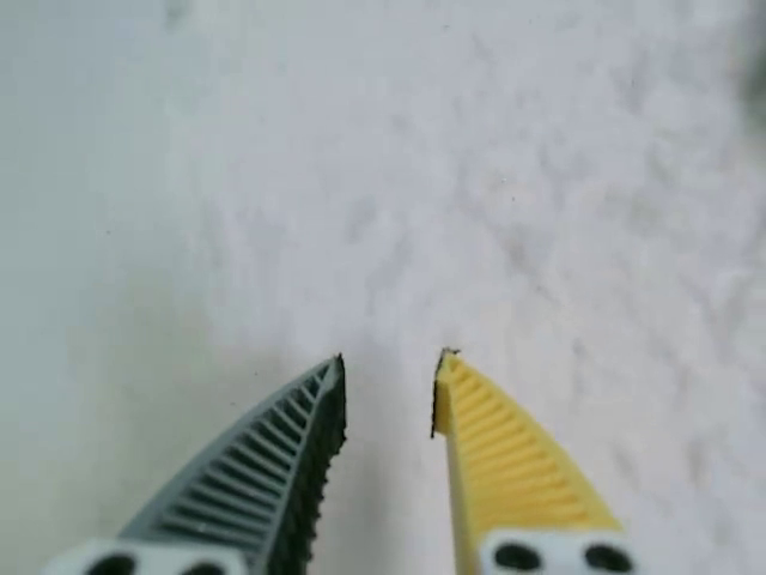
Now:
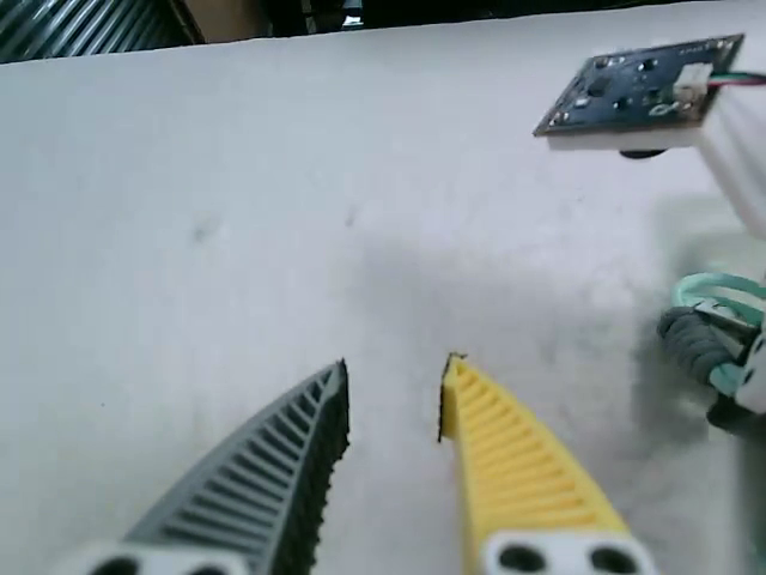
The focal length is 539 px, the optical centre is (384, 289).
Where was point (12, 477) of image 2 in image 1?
[32, 315]
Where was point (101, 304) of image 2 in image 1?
[80, 119]
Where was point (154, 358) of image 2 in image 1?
[151, 171]
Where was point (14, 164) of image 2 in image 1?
out of view
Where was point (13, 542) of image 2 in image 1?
[48, 378]
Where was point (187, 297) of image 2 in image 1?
[172, 95]
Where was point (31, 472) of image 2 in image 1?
[50, 308]
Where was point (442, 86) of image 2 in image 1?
out of view
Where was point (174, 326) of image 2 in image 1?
[164, 131]
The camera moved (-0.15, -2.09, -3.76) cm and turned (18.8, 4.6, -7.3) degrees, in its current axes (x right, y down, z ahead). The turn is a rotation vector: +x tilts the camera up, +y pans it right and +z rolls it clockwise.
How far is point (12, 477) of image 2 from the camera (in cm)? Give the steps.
Same point in image 1: (32, 315)
Lens distortion: small
With the camera's turn undone = (32, 315) rotated by (-18.8, -4.6, 7.3) degrees = (-70, 453)
Parallax in x = -70 - 12 = -82 px
Pixels from centre = -70 - 384 = -454 px
Depth = (focal length * move right - pixels from centre * move ahead) / parallax = (539 * (-0.15) - (-454) * (-3.76)) / (-82) = (-80.85 - 1707.04) / (-82) = -1787.89 / (-82) = 21.8 cm
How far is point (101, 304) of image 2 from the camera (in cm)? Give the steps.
Same point in image 1: (80, 119)
Lens distortion: small
With the camera's turn undone = (80, 119) rotated by (-18.8, -4.6, 7.3) degrees = (53, 258)
Parallax in x = 53 - 101 = -48 px
Pixels from centre = 53 - 384 = -331 px
Depth = (focal length * move right - pixels from centre * move ahead) / parallax = (539 * (-0.15) - (-331) * (-3.76)) / (-48) = (-80.85 - 1244.56) / (-48) = -1325.41 / (-48) = 27.6 cm
